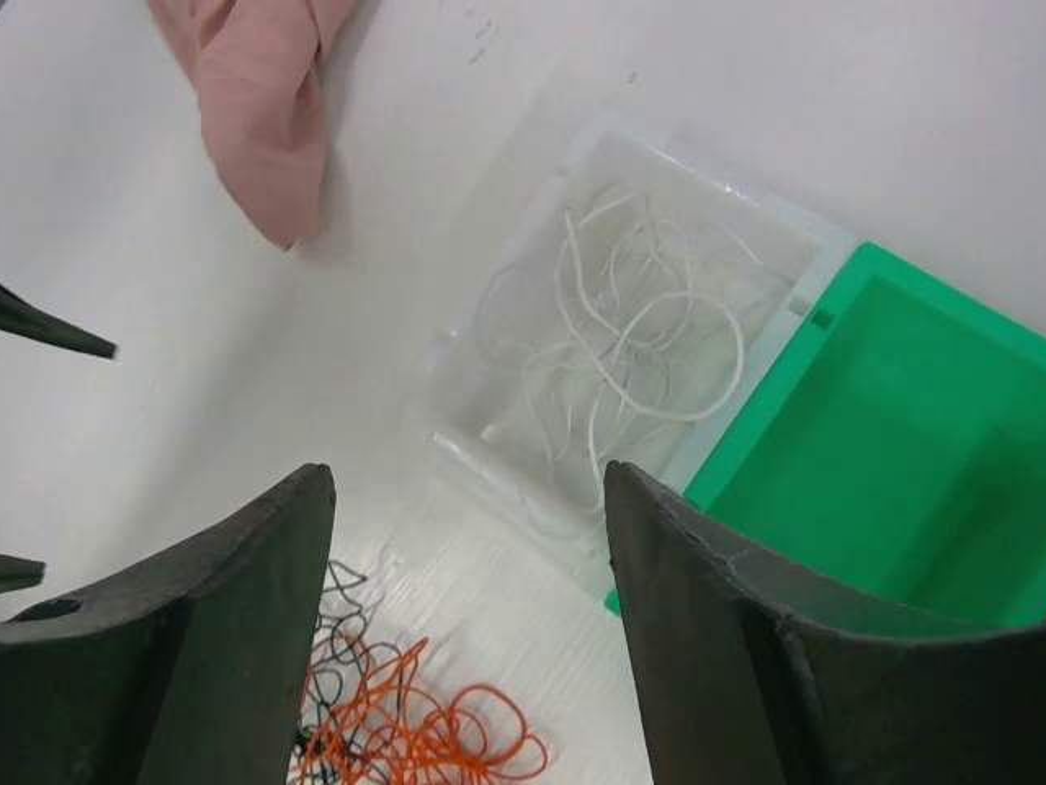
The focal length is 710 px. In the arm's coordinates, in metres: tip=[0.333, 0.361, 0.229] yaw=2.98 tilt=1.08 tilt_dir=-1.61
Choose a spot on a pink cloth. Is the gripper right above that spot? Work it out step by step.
Pink cloth: at (252, 44)
Where the gripper would land: (565, 502)
Error right in the picture ≈ -0.163 m
Error up in the picture ≈ 0.253 m
Picture right, in the arm's axes = (cos(yaw), sin(yaw)) = (cos(2.98), sin(2.98)) = (-0.987, 0.161)
Picture up, in the arm's axes = (-sin(yaw), cos(yaw)) = (-0.161, -0.987)
Move = error right × picture right + error up × picture up = -0.163 × (-0.987, 0.161) + 0.253 × (-0.161, -0.987) = (0.120, -0.276) m
Target = tip + move = (0.333, 0.361) + (0.120, -0.276) = (0.453, 0.085) m
Distance to move = √(0.120² + (-0.276)²) = 0.301 m
Lined up (within 0.02 m)? 0.301 ≥ 0.02, so no
